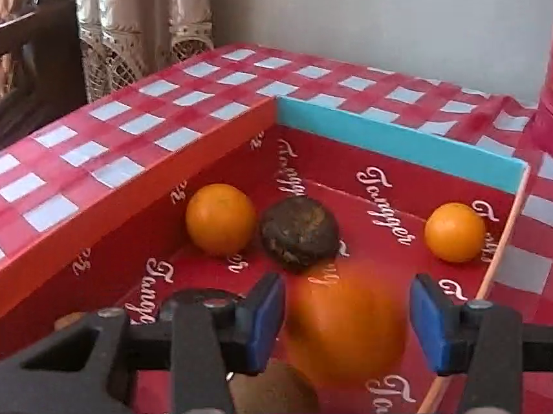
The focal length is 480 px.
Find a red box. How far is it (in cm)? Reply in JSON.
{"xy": [114, 206], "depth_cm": 21.0}
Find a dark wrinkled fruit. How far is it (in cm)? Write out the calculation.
Position in the image: (299, 234)
Edges: (281, 199), (316, 269)
Span in the image = sqrt((316 - 281)^2 + (269 - 199)^2) = 78 px
Real span: about 4.2 cm
Depth = focal length * real span / span in the image = 480 * 4.2 / 78 = 25.8 cm
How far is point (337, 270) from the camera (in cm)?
25.3
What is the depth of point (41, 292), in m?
0.176
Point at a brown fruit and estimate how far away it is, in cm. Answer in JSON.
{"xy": [276, 390], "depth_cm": 13.8}
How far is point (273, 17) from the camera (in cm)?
61.5
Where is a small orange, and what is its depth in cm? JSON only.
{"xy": [221, 219], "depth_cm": 24.1}
